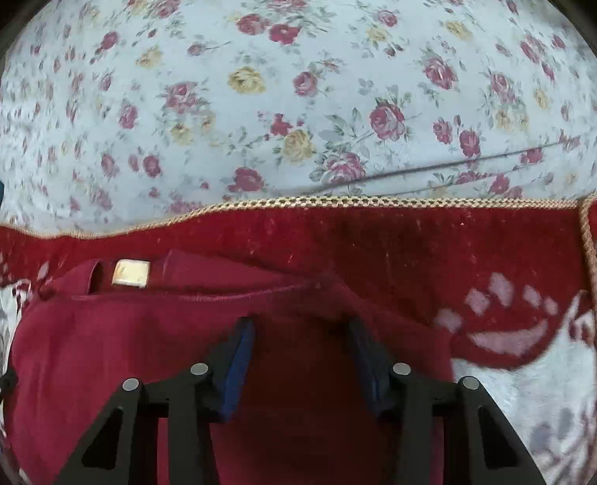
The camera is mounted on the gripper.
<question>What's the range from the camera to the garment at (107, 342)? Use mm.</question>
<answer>about 116 mm</answer>
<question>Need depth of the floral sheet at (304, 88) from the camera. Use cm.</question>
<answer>about 14.2 cm</answer>
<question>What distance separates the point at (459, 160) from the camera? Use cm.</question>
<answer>about 14.6 cm</answer>
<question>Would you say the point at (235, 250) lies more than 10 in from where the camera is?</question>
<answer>no</answer>
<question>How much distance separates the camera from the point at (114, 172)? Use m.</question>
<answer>about 0.188 m</answer>
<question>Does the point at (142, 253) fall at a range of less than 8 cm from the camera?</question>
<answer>no</answer>
